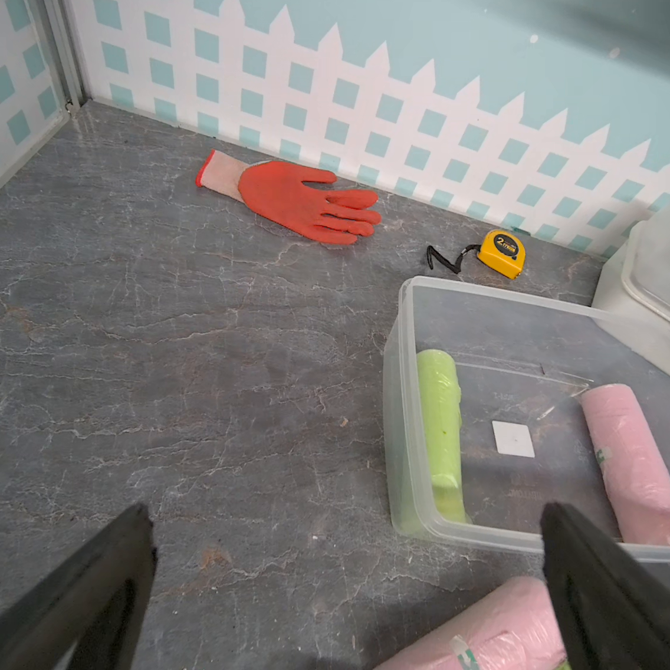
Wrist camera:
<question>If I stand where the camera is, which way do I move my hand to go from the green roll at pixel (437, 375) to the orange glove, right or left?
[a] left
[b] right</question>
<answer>[a] left</answer>
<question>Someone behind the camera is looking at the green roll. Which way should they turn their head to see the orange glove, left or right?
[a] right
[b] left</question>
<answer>[b] left</answer>
